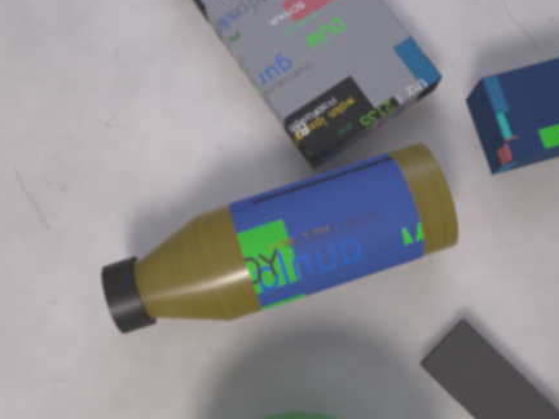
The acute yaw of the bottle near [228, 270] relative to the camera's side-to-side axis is 18°.
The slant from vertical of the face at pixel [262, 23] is 90°.
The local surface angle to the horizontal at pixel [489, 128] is 90°.
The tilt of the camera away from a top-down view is 11°.
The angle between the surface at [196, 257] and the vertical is 68°.
